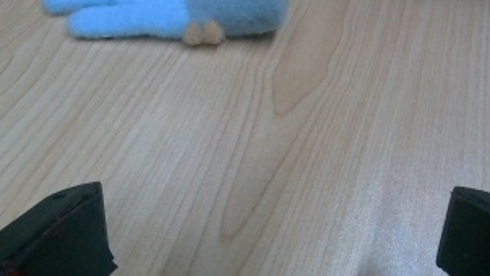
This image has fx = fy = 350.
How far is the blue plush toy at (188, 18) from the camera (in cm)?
16.9
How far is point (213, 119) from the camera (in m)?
0.146
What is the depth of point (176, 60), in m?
0.164
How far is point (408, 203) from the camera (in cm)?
12.5
